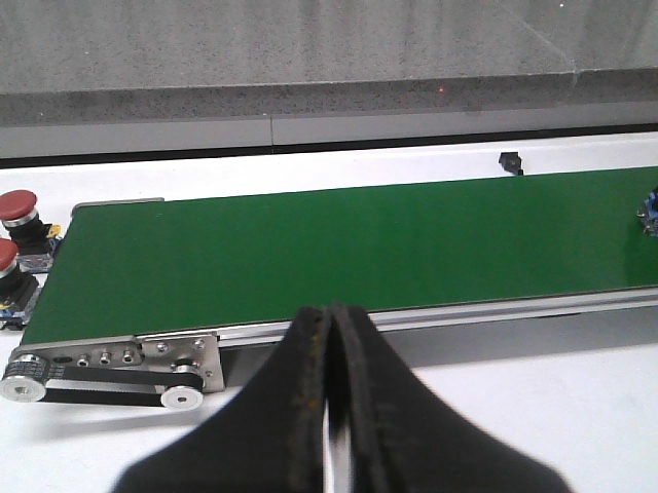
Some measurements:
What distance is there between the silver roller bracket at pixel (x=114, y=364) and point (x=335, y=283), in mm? Best guess: 161mm.
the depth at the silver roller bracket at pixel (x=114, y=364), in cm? Close to 34.1cm.
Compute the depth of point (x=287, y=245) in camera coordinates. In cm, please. Approximately 40.9cm.
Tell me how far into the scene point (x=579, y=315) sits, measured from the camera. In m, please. Point (x=579, y=315) sits about 0.445m away.
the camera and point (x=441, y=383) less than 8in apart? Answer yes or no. no
